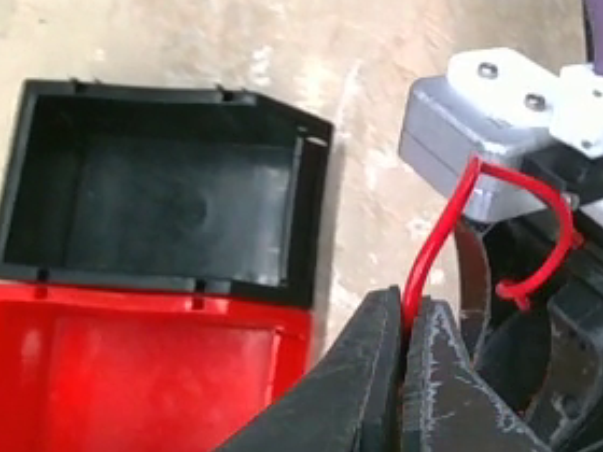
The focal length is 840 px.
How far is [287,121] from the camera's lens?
522mm

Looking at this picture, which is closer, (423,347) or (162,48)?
(423,347)

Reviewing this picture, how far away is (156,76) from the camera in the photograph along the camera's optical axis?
60.2 centimetres

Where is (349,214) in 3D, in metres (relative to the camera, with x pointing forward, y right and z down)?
(0.560, 0.033, -0.008)

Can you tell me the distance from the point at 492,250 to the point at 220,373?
31.5 centimetres

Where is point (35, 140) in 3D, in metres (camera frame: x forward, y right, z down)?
(0.529, -0.155, -0.051)

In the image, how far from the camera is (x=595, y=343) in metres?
0.231

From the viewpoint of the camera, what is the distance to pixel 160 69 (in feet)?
1.977

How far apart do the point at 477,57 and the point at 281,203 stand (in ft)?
1.144

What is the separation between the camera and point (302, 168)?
0.526m

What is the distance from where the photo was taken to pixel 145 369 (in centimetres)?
56.2

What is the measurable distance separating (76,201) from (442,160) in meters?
0.410

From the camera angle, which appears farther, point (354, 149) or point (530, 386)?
point (354, 149)

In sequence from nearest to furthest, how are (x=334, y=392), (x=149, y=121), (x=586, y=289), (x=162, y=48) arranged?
1. (x=334, y=392)
2. (x=586, y=289)
3. (x=149, y=121)
4. (x=162, y=48)

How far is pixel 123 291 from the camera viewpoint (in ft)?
1.616

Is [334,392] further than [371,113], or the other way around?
[371,113]

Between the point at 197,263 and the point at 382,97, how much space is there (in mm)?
165

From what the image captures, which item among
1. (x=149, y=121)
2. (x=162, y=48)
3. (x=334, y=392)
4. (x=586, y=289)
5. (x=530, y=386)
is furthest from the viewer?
(x=162, y=48)

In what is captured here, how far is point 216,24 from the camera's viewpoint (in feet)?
1.977

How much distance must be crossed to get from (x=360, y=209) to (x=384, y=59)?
108 millimetres

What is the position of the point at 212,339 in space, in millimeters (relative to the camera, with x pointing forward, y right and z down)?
(558, -54, 71)

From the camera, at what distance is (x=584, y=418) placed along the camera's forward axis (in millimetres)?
260

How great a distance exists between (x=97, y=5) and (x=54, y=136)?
0.122 meters
